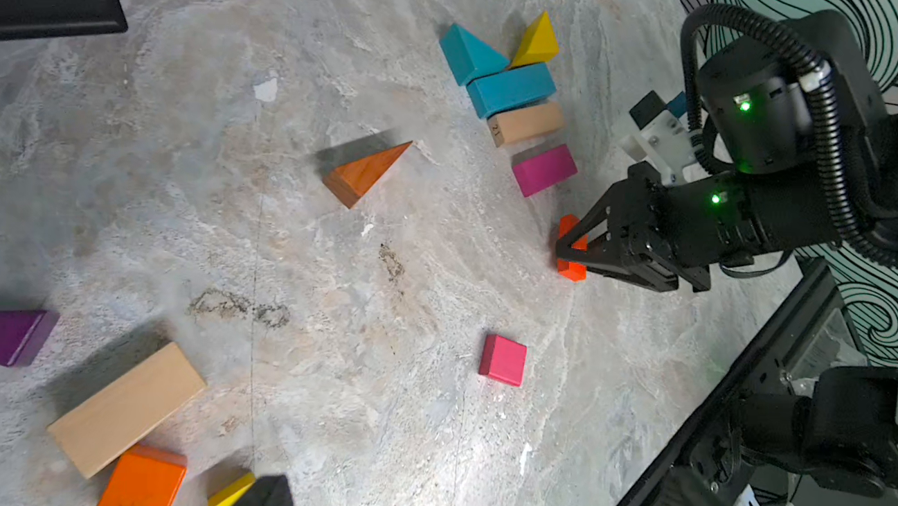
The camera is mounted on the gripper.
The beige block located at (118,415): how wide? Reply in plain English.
The estimated width of the beige block located at (118,415) is 2.9 cm.
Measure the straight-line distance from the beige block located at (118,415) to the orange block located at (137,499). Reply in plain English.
In the real scene, the beige block located at (118,415) and the orange block located at (137,499) are separated by 3.8 cm, point to point.
